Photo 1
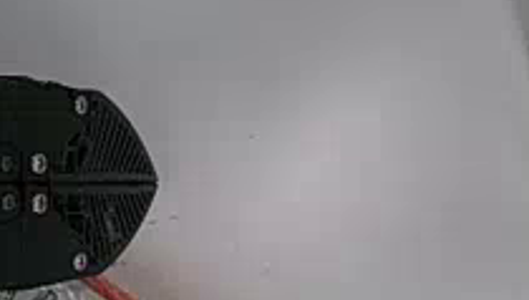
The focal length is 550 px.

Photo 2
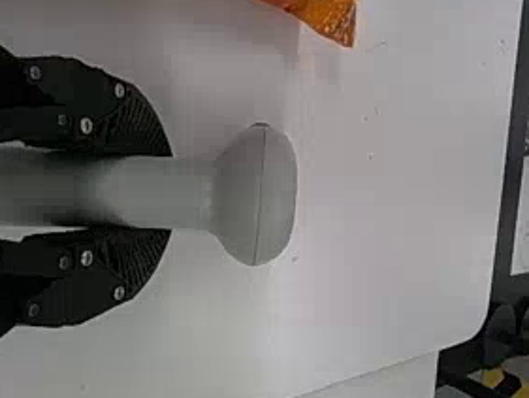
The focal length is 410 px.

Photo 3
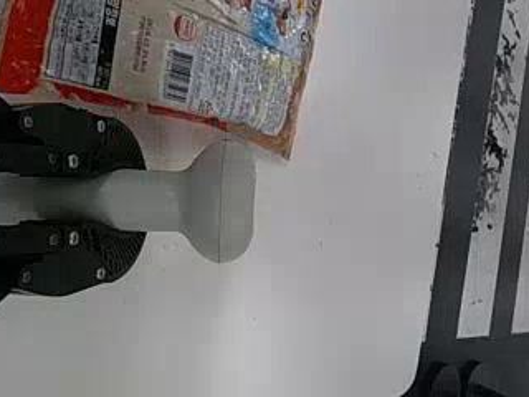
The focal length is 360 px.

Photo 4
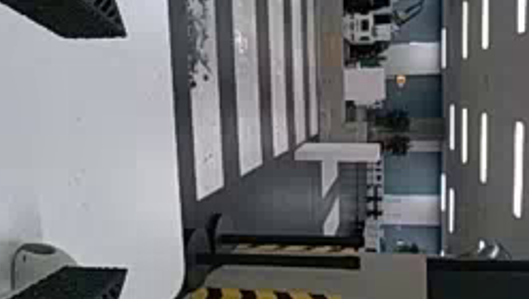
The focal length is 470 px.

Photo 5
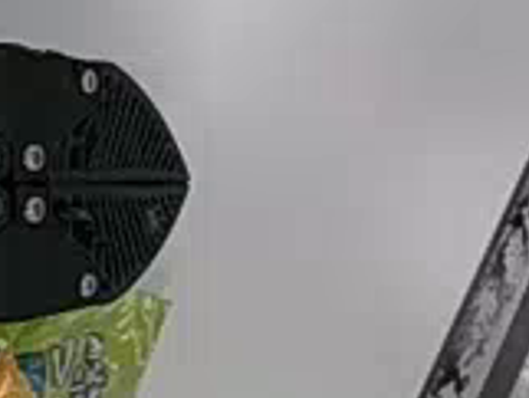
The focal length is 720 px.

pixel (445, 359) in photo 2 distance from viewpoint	1762 mm.
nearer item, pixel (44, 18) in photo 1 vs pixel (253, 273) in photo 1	Pixel (44, 18) in photo 1.
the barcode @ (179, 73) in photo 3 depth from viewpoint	232 mm.
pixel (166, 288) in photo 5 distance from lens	314 mm.
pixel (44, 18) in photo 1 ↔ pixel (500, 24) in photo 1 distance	332 mm.
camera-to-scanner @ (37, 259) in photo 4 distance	381 mm.
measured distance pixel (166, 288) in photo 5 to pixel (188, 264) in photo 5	14 mm.
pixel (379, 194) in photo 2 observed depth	327 mm.
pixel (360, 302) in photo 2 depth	329 mm.
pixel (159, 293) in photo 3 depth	276 mm.
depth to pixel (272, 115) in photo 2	265 mm.
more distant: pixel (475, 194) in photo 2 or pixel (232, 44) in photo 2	Pixel (475, 194) in photo 2.
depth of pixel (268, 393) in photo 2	291 mm.
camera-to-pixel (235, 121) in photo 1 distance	273 mm.
